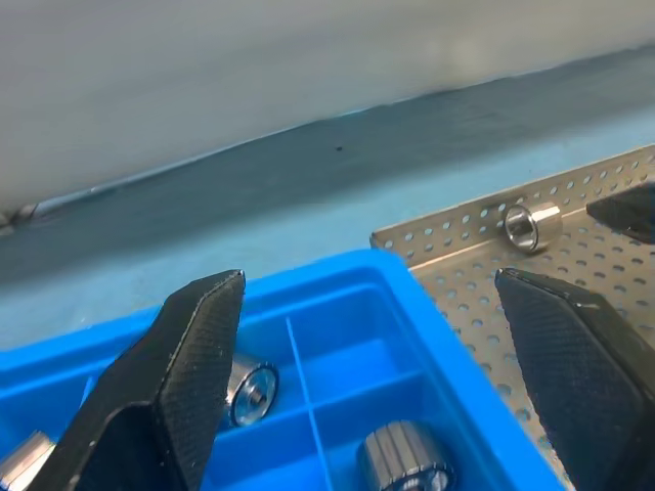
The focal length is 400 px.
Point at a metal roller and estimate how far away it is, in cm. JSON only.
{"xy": [401, 457], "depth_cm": 14.7}
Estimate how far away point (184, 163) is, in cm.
52.3
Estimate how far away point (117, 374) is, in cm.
6.2
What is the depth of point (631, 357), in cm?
6.3
